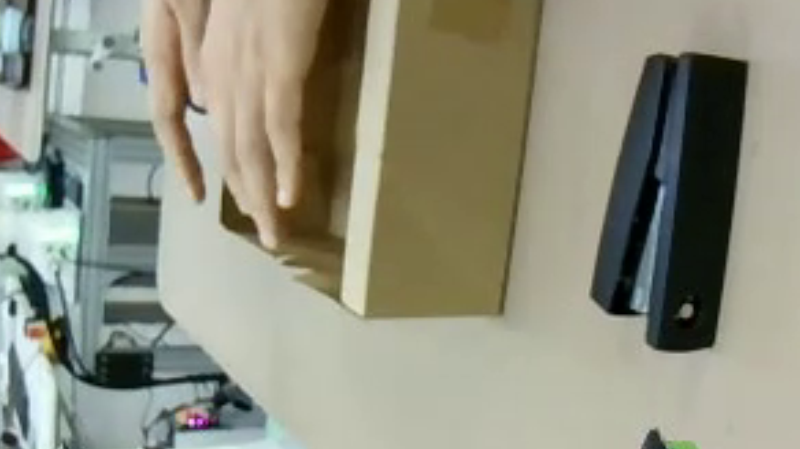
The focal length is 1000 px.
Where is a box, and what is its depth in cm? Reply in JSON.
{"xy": [420, 86], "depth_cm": 49.5}
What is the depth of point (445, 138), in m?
0.51
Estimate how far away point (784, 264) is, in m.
0.36
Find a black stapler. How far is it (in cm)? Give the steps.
Location: (669, 203)
Edge pixels: (650, 342), (689, 52)
Size in the image = sqrt((689 - 650)**2 + (342 - 52)**2) = 293 px
Real size ~ 11.9 cm
Distance = focal length * real size / size in the image = 1000 * 11.9 / 293 = 40.6 cm
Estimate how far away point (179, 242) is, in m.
1.13
